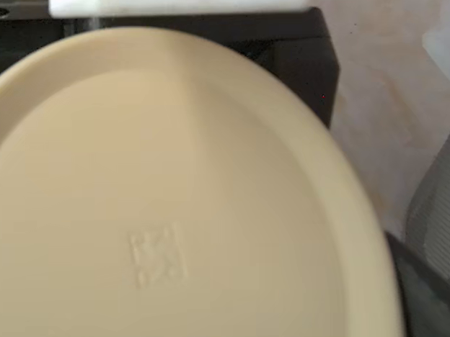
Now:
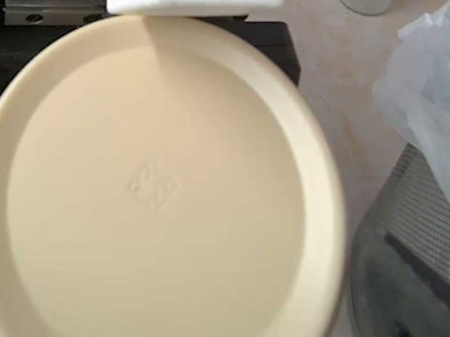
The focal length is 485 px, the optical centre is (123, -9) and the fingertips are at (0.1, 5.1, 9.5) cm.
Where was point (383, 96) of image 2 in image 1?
[438, 47]
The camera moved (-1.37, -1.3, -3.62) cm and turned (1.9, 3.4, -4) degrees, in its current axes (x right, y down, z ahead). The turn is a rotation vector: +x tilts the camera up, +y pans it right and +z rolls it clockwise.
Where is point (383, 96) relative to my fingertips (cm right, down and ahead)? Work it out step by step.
In image 1: (438, 47)
Lens distortion: small, but non-square pixels can throw off triangulation
Estimated depth ~ 29.0 cm
Right of the camera ~ 15.6 cm
Down from the camera ~ 5.9 cm
From the fingertips = (right, down, depth) - fingertips = (15.6, 5.9, 29.0) - (0.1, 5.1, 9.5) = (15.5, 0.8, 19.5) cm
Between the fingers? no
